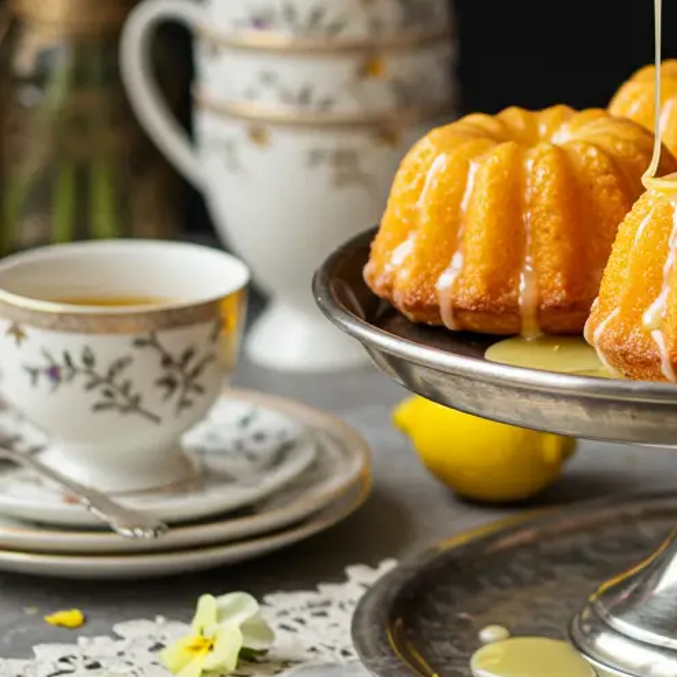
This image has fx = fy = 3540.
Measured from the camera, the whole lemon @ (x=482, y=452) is 1.262 m away.
